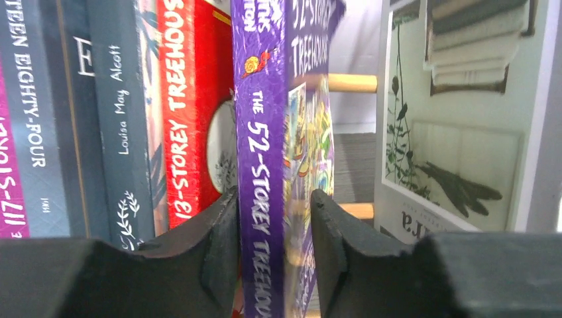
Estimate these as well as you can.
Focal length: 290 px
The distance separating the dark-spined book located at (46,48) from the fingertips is 108 millimetres.
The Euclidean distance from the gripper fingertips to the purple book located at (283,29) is 83 millimetres.
